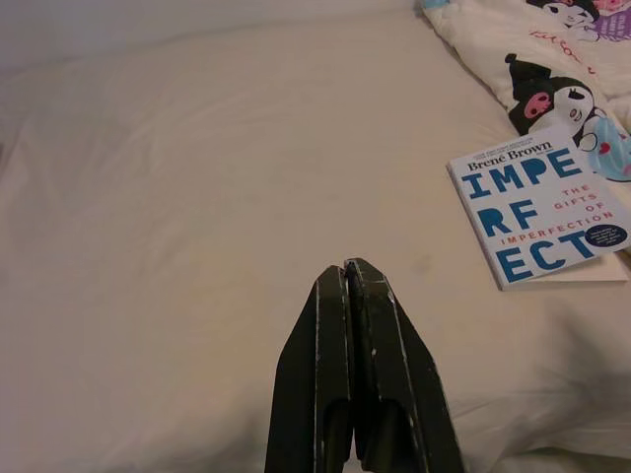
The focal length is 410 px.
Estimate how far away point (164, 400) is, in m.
0.39
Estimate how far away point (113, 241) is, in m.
0.51
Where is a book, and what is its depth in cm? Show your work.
Location: (546, 216)
Opposite edges: (475, 229), (602, 178)
Size in the image = √((602 − 475)² + (229 − 178)²) = 137 px
Physical size ≈ 15.4 cm
Depth = focal length × physical size ÷ size in the image = 410 × 15.4 ÷ 137 = 46.1 cm
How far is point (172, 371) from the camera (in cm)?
40.1
